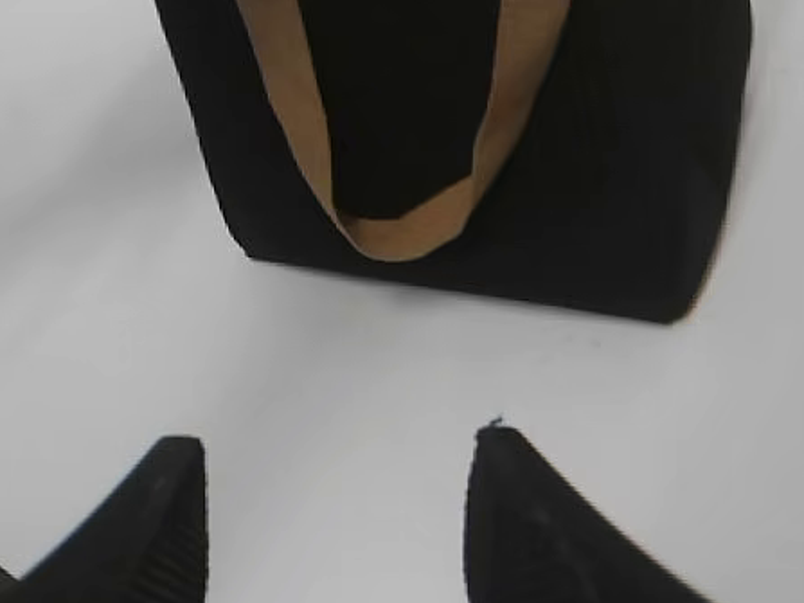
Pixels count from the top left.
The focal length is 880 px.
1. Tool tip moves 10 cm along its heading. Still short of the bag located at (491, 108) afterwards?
yes
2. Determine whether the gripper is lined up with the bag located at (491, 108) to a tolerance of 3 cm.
no
